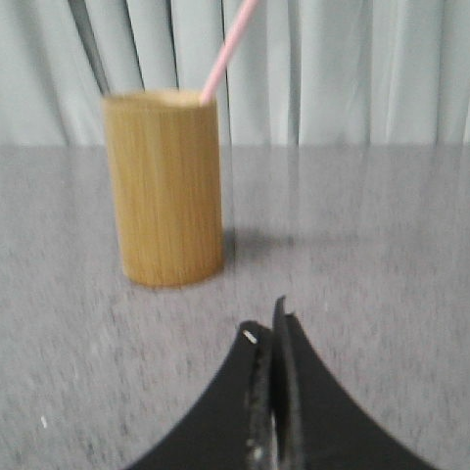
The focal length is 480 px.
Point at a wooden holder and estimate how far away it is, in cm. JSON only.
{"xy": [161, 134], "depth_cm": 31.7}
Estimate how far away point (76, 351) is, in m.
0.294
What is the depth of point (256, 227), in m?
0.466
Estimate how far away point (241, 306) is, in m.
0.336
